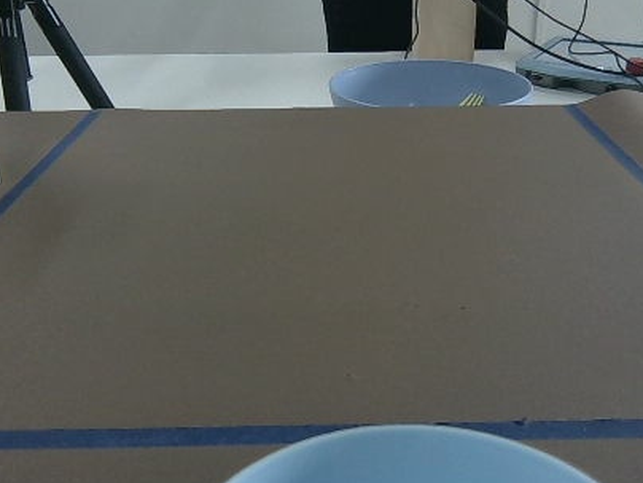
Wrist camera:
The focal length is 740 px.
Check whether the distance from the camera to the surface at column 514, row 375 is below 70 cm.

yes

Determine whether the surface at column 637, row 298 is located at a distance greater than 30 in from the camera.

no

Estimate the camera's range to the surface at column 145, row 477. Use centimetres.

approx. 25.3 cm

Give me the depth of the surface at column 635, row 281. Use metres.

approx. 0.356 m

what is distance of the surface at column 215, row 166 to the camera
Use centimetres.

approx. 50.4 cm

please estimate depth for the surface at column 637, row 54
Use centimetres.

approx. 108.0 cm

